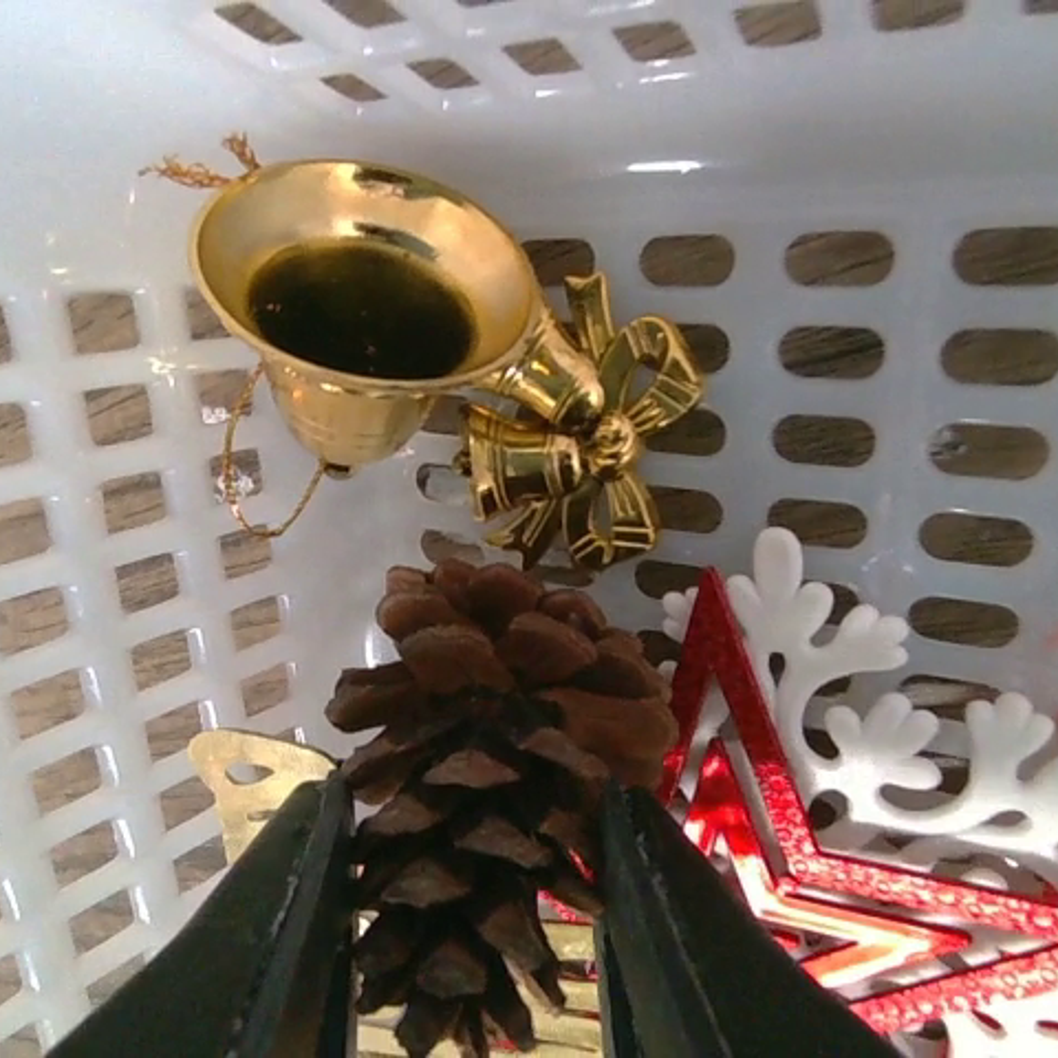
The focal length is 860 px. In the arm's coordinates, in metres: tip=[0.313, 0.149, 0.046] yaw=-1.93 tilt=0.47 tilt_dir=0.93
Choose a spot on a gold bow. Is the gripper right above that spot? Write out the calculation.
Gold bow: at (583, 452)
Where the gripper would land: (514, 839)
Error right in the picture ≈ -0.002 m
Error up in the picture ≈ 0.039 m
Picture right, in the arm's axes = (cos(yaw), sin(yaw)) = (cos(-1.93), sin(-1.93)) = (-0.352, -0.936)
Picture up, in the arm's axes = (-sin(yaw), cos(yaw)) = (0.936, -0.352)
Move = error right × picture right + error up × picture up = -0.002 × (-0.352, -0.936) + 0.039 × (0.936, -0.352) = (0.037, -0.012) m
Target = tip + move = (0.313, 0.149) + (0.037, -0.012) = (0.350, 0.137) m
Distance to move = √(0.037² + (-0.012)²) = 0.039 m
Lined up (within 0.02 m)? 0.039 ≥ 0.02, so no
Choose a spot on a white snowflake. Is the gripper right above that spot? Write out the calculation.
White snowflake: at (902, 708)
Where the gripper would land: (514, 839)
Error right in the picture ≈ 0.036 m
Error up in the picture ≈ 0.011 m
Picture right, in the arm's axes = (cos(yaw), sin(yaw)) = (cos(-1.93), sin(-1.93)) = (-0.352, -0.936)
Picture up, in the arm's axes = (-sin(yaw), cos(yaw)) = (0.936, -0.352)
Move = error right × picture right + error up × picture up = 0.036 × (-0.352, -0.936) + 0.011 × (0.936, -0.352) = (-0.002, -0.038) m
Target = tip + move = (0.313, 0.149) + (-0.002, -0.038) = (0.311, 0.111) m
Distance to move = √((-0.002)² + (-0.038)²) = 0.038 m
Lined up (within 0.02 m)? 0.038 ≥ 0.02, so no
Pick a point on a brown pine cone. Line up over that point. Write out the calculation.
Brown pine cone: at (488, 759)
Where the gripper would land: (514, 839)
Error right in the picture ≈ -0.003 m
Error up in the picture ≈ 0.010 m
Picture right, in the arm's axes = (cos(yaw), sin(yaw)) = (cos(-1.93), sin(-1.93)) = (-0.352, -0.936)
Picture up, in the arm's axes = (-sin(yaw), cos(yaw)) = (0.936, -0.352)
Move = error right × picture right + error up × picture up = -0.003 × (-0.352, -0.936) + 0.010 × (0.936, -0.352) = (0.010, -0.001) m
Target = tip + move = (0.313, 0.149) + (0.010, -0.001) = (0.323, 0.148) m
Distance to move = √(0.010² + (-0.001)²) = 0.010 m
Lined up before the move (within 0.02 m)? 0.010 < 0.02, so yes
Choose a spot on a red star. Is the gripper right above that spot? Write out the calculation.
Red star: at (803, 851)
Where the gripper would land: (514, 839)
Error right in the picture ≈ 0.028 m
Error up in the picture ≈ -0.007 m
Picture right, in the arm's axes = (cos(yaw), sin(yaw)) = (cos(-1.93), sin(-1.93)) = (-0.352, -0.936)
Picture up, in the arm's axes = (-sin(yaw), cos(yaw)) = (0.936, -0.352)
Move = error right × picture right + error up × picture up = 0.028 × (-0.352, -0.936) + (-0.007) × (0.936, -0.352) = (-0.016, -0.024) m
Target = tip + move = (0.313, 0.149) + (-0.016, -0.024) = (0.297, 0.125) m
Distance to move = √((-0.016)² + (-0.024)²) = 0.029 m
Lined up (within 0.02 m)? 0.029 ≥ 0.02, so no
